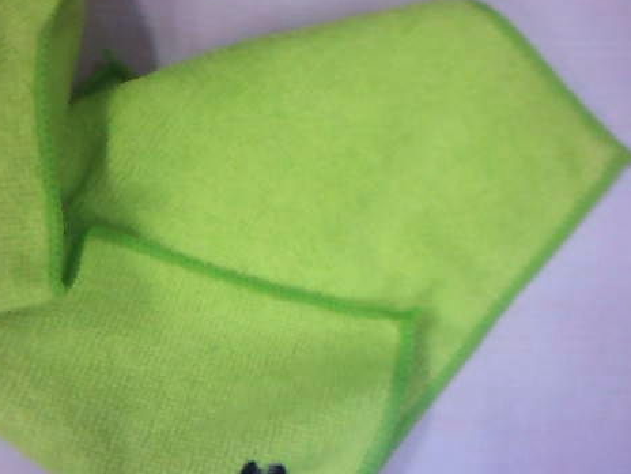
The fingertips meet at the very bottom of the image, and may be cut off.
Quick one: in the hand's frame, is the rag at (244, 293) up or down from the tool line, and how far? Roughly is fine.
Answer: 4cm down.
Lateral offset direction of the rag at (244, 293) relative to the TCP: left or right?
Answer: Left.
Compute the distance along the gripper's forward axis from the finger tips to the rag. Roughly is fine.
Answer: 11cm.
